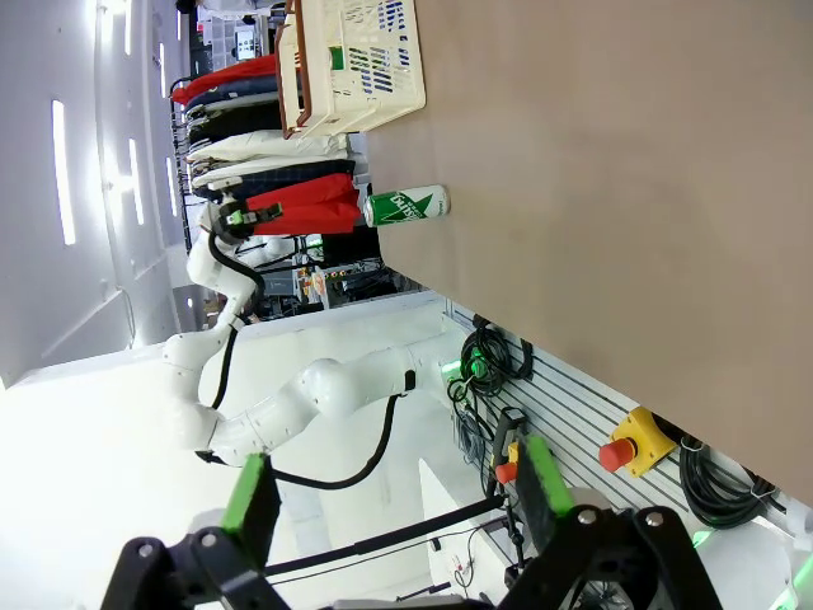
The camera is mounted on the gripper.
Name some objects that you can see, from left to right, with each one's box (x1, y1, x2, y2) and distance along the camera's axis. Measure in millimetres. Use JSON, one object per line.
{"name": "red garment", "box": [171, 55, 276, 105], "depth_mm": 1792}
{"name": "white garment", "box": [185, 92, 278, 118], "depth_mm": 1832}
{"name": "white garment", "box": [188, 130, 347, 163], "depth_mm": 1809}
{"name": "black garment", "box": [189, 102, 281, 145], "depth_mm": 1876}
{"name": "white garment", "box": [192, 150, 348, 188], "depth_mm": 1869}
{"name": "black garment", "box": [194, 160, 356, 200], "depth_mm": 1981}
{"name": "red garment", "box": [246, 174, 361, 235], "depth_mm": 2003}
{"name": "cream plastic basket", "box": [276, 0, 426, 137], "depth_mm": 656}
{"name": "green and white can", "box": [363, 186, 450, 227], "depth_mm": 705}

